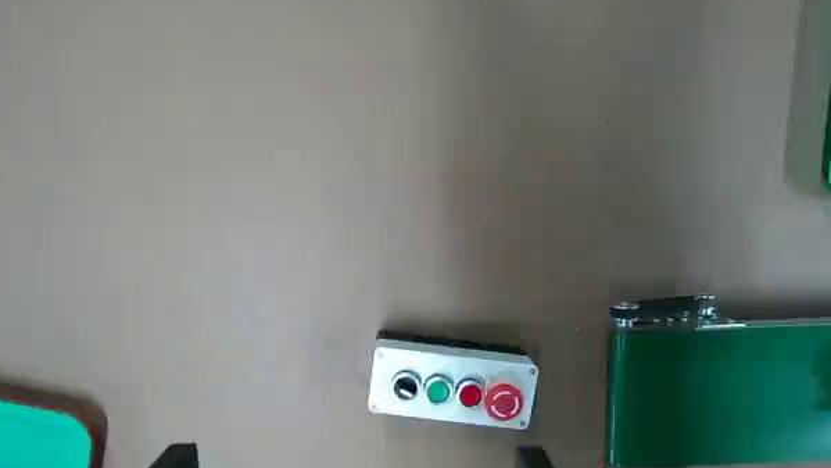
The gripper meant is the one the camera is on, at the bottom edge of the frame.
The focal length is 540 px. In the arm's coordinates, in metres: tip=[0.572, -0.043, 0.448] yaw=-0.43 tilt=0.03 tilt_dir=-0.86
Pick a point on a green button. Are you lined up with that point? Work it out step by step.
Green button: pixel (437, 389)
Where the gripper would land: (377, 269)
Gap right in the image ≈ 0.061 m
Gap up in the image ≈ -0.115 m
Image right, in the arm's axes = (cos(yaw), sin(yaw)) = (cos(-0.43), sin(-0.43)) = (0.909, -0.417)
Image up, in the arm's axes = (-sin(yaw), cos(yaw)) = (0.417, 0.909)
Move = gap right · image right + gap up · image up = 0.061 · (0.909, -0.417) + (-0.115) · (0.417, 0.909) = (0.007, -0.130) m
New position = tip + move = (0.572, -0.043) + (0.007, -0.130) = (0.579, -0.173) m
Distance to move = √(0.007² + (-0.130)²) = 0.130 m
Lined up (within 0.02 m)? 0.130 ≥ 0.02, so no
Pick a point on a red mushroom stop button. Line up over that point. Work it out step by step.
Red mushroom stop button: pixel (505, 400)
Where the gripper would land: (377, 269)
Gap right in the image ≈ 0.128 m
Gap up in the image ≈ -0.124 m
Image right, in the arm's axes = (cos(yaw), sin(yaw)) = (cos(-0.43), sin(-0.43)) = (0.909, -0.417)
Image up, in the arm's axes = (-sin(yaw), cos(yaw)) = (0.417, 0.909)
Move = gap right · image right + gap up · image up = 0.128 · (0.909, -0.417) + (-0.124) · (0.417, 0.909) = (0.065, -0.166) m
New position = tip + move = (0.572, -0.043) + (0.065, -0.166) = (0.637, -0.209) m
Distance to move = √(0.065² + (-0.166)²) = 0.178 m
Lined up to begin with (within 0.02 m)? 0.178 ≥ 0.02, so no
